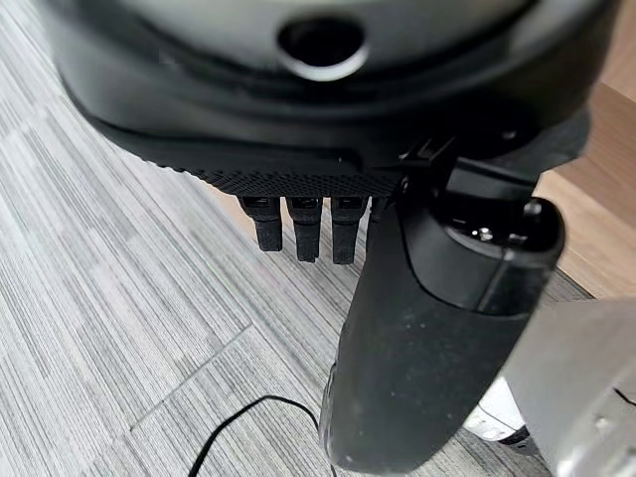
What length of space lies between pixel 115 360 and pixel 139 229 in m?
0.292

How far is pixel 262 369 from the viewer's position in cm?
59.5

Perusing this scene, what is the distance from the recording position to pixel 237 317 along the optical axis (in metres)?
0.631

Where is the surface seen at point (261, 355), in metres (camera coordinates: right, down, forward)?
(-0.143, 0.212, 0.604)

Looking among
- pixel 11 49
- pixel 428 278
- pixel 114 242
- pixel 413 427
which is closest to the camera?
pixel 428 278

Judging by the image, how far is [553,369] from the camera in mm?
152

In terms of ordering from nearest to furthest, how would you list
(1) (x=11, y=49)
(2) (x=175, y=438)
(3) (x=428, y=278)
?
(3) (x=428, y=278)
(2) (x=175, y=438)
(1) (x=11, y=49)

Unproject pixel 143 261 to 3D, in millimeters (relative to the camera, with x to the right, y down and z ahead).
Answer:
(-432, 28, 688)

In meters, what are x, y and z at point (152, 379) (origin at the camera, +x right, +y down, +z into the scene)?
(-0.364, 0.261, 0.608)

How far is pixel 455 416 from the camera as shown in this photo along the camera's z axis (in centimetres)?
7.2

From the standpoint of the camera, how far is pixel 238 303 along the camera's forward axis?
64.0 centimetres

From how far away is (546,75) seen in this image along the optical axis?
0.147 feet

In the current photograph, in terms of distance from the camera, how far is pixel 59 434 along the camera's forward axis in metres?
0.589

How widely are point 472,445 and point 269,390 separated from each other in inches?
14.85

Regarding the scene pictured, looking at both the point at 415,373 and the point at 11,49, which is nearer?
the point at 415,373

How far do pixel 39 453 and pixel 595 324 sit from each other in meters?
0.911

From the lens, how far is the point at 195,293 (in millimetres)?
654

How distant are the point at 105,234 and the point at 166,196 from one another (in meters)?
0.165

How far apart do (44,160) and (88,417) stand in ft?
2.218

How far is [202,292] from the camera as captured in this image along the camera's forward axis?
0.654 meters

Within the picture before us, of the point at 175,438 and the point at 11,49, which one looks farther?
the point at 11,49

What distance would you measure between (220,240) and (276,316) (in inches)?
8.69

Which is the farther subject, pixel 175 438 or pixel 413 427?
pixel 175 438
